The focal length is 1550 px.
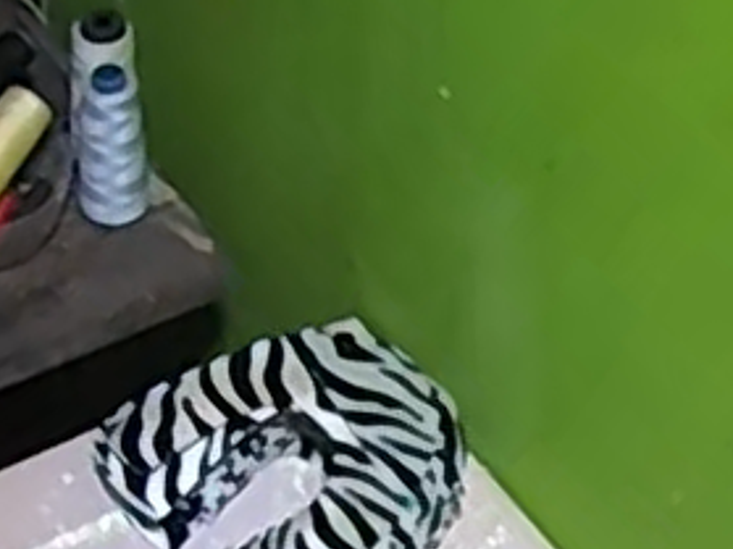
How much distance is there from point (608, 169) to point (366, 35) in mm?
199

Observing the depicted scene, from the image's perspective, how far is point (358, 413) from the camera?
0.84 meters

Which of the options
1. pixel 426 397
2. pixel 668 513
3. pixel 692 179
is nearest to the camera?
pixel 692 179

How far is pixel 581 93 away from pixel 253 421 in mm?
256

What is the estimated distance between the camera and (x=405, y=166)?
878 mm

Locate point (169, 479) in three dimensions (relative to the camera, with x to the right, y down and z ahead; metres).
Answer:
(-0.105, 0.109, 0.820)

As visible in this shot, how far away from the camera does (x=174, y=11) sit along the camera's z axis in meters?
1.10

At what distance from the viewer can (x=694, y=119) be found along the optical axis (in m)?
0.66

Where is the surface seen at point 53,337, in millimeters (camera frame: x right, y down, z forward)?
(-198, 40, 967)

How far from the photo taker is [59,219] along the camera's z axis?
101.8cm

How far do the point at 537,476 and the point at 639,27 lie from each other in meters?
0.29

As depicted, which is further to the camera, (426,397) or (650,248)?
(426,397)

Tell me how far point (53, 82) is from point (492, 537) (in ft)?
1.46

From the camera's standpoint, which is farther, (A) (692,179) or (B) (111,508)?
(B) (111,508)

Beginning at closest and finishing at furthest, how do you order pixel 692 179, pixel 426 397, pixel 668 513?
pixel 692 179, pixel 668 513, pixel 426 397

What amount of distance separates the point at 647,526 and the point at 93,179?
428 mm

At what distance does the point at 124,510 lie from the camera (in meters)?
0.85

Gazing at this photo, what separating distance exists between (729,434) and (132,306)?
43.1 centimetres

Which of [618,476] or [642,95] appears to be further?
[618,476]

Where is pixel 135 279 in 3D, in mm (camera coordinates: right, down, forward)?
(-153, 4, 1015)

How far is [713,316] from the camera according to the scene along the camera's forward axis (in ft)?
2.25

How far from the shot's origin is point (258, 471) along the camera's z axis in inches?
34.83

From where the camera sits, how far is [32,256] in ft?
3.31
